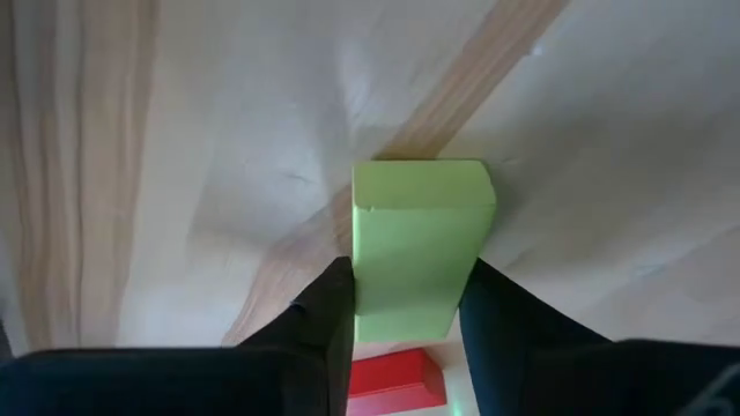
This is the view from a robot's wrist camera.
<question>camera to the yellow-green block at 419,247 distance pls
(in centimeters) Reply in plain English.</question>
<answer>The estimated depth of the yellow-green block at 419,247 from the camera is 8.4 cm.</answer>
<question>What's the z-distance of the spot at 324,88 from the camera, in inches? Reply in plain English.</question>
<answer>The spot at 324,88 appears at a camera distance of 2.8 in.</answer>
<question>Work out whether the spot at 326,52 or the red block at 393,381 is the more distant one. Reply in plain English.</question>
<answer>Comparing the spot at 326,52 with the red block at 393,381, the object at greater depth is the red block at 393,381.</answer>
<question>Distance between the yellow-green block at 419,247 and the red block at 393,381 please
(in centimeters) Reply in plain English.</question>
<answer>The yellow-green block at 419,247 and the red block at 393,381 are 9.3 cm apart.</answer>
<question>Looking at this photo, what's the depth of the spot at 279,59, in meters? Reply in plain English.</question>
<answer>The spot at 279,59 has a depth from the camera of 0.067 m.</answer>
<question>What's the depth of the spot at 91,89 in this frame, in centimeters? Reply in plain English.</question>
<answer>From the viewpoint of this photo, the spot at 91,89 is 7.0 cm away.</answer>
